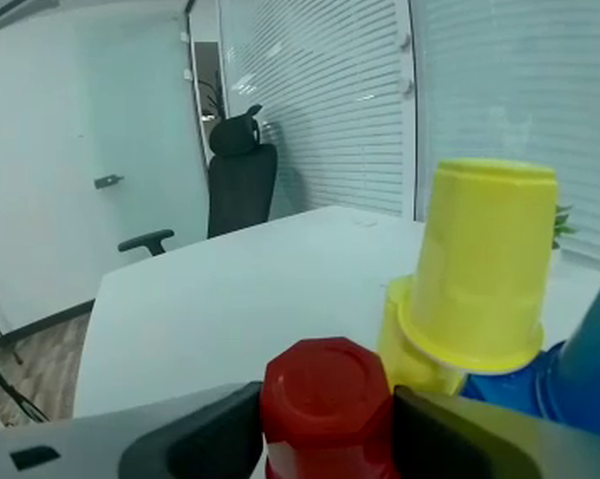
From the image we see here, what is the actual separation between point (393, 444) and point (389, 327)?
0.214 ft

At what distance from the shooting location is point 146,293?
355 mm

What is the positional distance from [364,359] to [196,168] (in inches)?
88.46

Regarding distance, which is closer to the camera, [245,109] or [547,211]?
[547,211]

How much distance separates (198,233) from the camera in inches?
84.86

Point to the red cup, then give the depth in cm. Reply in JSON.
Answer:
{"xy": [329, 434], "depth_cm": 6.3}

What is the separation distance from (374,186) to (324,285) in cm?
37.9

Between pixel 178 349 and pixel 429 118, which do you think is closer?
pixel 178 349

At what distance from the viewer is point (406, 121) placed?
46.1cm

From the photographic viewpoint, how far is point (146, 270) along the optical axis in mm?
443

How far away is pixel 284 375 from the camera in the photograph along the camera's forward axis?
8.1 centimetres

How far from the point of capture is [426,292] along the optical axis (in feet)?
0.311

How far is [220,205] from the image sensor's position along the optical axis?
1.053 meters

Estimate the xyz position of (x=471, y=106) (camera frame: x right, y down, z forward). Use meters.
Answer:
(0.290, -0.240, 0.363)

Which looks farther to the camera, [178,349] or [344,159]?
[344,159]

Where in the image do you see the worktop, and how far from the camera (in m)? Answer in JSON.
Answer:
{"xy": [232, 290], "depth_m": 0.331}

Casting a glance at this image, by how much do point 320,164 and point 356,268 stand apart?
1.644ft

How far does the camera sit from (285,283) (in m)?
0.329

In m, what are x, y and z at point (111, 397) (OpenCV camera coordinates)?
(-0.173, 0.135, 0.176)
